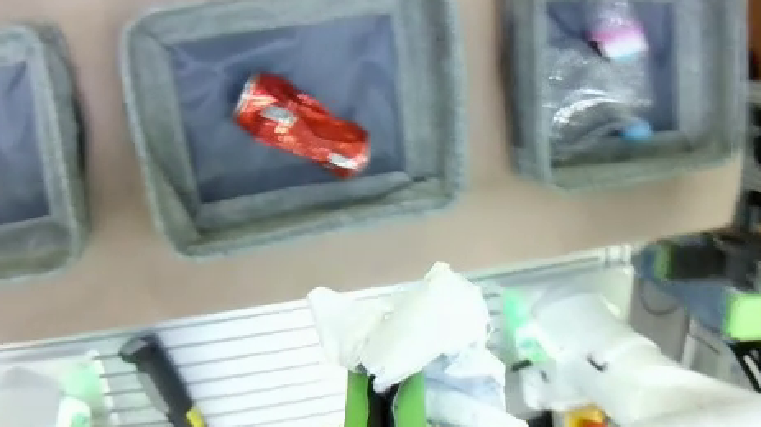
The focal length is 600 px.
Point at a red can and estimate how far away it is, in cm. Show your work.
Location: (285, 119)
Edge pixels: (243, 92), (364, 168)
Span in pixels = √((364 − 243)² + (168 − 92)²) = 143 px
Physical span ≈ 12.9 cm
Distance from the camera = focal length × physical span / span in pixels = 600 × 12.9 / 143 = 54.1 cm
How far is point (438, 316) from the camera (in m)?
0.131
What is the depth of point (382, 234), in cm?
62.9
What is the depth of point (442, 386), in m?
0.136
